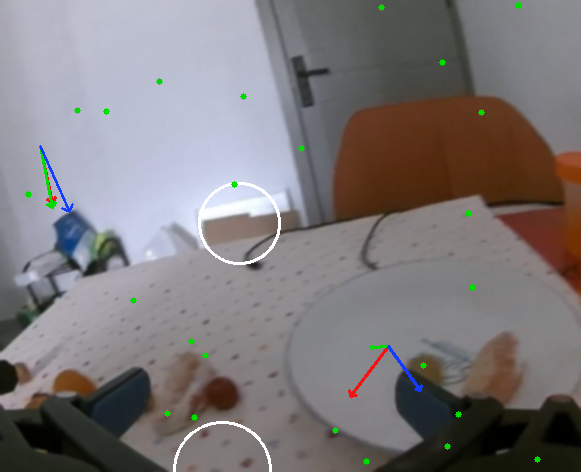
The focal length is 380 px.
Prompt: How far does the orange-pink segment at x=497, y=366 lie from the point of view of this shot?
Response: 205 millimeters.

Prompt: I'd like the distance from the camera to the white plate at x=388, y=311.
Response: 306 millimeters.

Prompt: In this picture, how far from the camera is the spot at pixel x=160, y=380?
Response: 307 millimeters.

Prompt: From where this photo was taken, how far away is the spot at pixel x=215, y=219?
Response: 1821 millimeters.

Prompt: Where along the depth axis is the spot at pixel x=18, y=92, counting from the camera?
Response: 1685 millimeters.

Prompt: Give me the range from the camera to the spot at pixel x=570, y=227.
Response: 348 millimeters.

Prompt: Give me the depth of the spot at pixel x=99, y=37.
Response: 1588 millimeters.

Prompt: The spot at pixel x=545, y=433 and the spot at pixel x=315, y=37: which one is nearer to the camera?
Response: The spot at pixel x=545, y=433.

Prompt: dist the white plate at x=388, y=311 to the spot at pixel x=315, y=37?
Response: 1559 millimeters.

